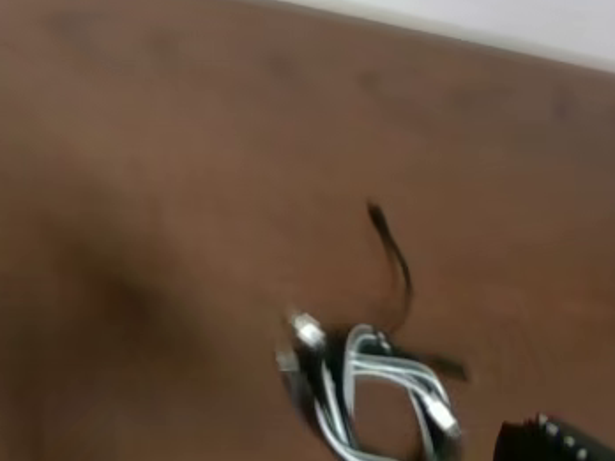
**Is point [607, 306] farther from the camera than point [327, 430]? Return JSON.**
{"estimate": true}

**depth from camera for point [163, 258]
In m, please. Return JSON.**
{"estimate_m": 0.386}

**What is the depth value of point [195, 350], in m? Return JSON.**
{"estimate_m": 0.359}

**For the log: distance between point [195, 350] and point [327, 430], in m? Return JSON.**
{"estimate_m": 0.095}

